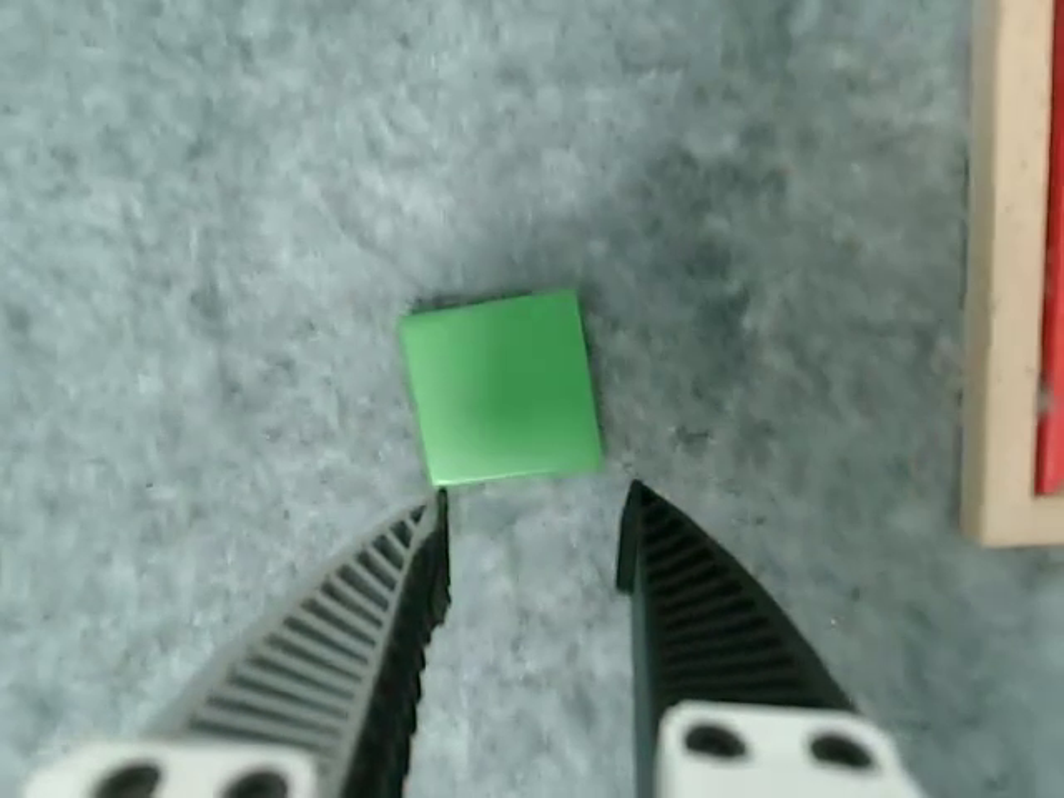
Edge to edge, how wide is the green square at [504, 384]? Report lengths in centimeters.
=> approximately 3.5 cm
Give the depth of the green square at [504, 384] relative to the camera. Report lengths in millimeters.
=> approximately 144 mm
